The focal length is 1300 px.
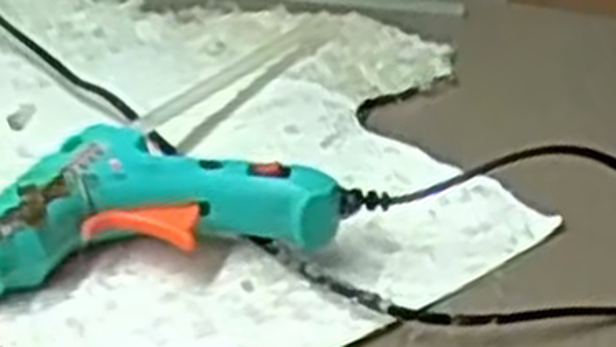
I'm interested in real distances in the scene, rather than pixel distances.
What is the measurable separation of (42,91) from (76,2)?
12.4 centimetres

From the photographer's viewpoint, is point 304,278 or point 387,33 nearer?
point 304,278

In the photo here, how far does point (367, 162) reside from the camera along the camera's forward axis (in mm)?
536

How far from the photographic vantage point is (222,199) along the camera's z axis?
1.500 ft

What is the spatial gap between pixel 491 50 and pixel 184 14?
0.575 ft

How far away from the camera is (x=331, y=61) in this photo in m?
0.654

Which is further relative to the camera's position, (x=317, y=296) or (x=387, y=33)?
(x=387, y=33)

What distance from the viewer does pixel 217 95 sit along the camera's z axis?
1.897 feet

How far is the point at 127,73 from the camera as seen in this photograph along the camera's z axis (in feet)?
2.131

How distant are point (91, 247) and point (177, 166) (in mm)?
41

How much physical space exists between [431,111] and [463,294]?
0.670ft

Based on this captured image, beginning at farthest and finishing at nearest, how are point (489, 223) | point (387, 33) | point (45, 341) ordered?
point (387, 33)
point (489, 223)
point (45, 341)

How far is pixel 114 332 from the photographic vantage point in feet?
1.357

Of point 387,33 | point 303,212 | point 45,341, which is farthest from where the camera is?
point 387,33

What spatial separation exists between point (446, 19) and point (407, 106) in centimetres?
14.2

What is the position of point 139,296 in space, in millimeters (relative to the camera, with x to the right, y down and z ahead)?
(-55, 41, 435)

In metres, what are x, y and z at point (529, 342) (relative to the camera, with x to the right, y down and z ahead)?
(0.074, 0.057, 0.432)

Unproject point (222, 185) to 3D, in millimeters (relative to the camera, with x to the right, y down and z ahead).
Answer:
(-30, 4, 457)

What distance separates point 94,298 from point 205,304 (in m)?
0.036

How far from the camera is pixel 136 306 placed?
16.89 inches

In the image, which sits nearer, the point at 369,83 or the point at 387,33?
the point at 369,83

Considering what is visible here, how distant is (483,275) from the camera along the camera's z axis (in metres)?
0.473

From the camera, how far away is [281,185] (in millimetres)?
456
